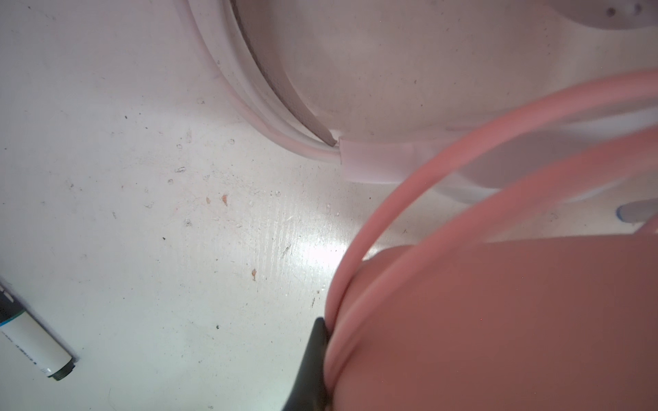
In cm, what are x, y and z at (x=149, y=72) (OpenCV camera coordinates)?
(-11.4, -7.6, 14.4)

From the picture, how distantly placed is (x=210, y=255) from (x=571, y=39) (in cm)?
28.8

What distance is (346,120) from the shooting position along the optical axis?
0.157 meters

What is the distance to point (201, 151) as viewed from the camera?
0.160 m

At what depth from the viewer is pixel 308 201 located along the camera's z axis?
0.174 metres

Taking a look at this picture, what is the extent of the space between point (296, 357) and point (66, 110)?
253mm

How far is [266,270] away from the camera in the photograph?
7.56 inches

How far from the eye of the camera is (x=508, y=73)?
0.151 metres

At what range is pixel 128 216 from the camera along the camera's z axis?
173 mm

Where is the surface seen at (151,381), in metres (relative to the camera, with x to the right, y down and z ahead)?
(-0.178, 0.167, 0.228)

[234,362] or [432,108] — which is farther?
[234,362]

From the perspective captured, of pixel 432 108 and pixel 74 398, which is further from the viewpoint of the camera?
pixel 74 398

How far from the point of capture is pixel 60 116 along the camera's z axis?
0.150 metres

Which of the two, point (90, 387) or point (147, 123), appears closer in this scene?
point (147, 123)

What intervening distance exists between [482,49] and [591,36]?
0.070m

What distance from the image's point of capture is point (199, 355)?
219 mm

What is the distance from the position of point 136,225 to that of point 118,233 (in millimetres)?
17
